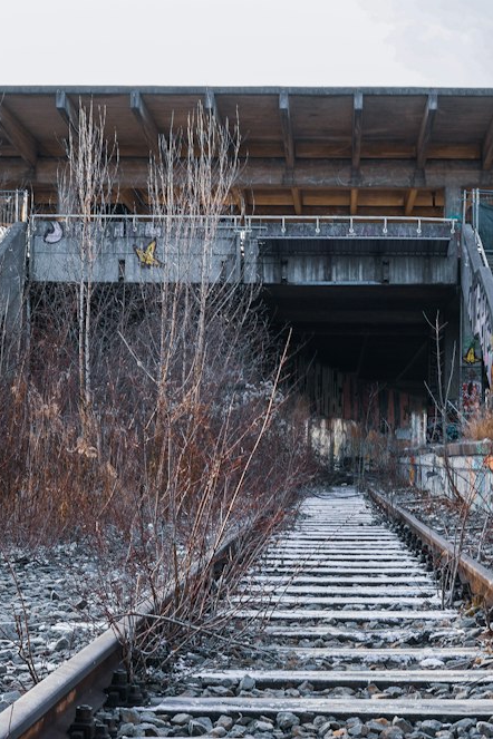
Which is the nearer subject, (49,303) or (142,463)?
(142,463)

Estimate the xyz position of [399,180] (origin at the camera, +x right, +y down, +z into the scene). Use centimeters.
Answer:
(524, -646, 3876)

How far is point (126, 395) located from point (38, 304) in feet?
44.1

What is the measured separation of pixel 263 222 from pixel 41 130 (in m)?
11.5

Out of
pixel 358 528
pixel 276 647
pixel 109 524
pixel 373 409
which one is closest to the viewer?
pixel 276 647

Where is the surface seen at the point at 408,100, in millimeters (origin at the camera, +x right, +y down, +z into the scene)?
(4945, -8175, 34627)

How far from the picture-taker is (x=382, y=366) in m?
43.0

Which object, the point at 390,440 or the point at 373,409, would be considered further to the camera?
the point at 373,409

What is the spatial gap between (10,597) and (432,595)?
2631 millimetres

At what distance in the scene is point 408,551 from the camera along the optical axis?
10419 mm

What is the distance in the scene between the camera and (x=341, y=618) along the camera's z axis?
251 inches

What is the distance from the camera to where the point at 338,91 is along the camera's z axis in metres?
34.5

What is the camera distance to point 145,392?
11.8m

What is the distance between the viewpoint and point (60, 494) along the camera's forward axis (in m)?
9.80

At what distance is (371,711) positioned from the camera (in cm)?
414

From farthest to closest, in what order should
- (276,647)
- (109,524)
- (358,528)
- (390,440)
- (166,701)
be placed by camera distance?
(390,440)
(358,528)
(109,524)
(276,647)
(166,701)

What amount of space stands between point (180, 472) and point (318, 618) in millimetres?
1813

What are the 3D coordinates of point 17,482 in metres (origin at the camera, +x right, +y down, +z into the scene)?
(-1.92, 0.95, 9.84)

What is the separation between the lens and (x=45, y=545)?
29.8 feet

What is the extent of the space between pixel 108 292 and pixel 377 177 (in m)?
16.6

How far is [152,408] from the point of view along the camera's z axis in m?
9.91

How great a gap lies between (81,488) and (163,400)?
2783mm

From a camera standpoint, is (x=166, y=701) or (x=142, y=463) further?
(x=142, y=463)
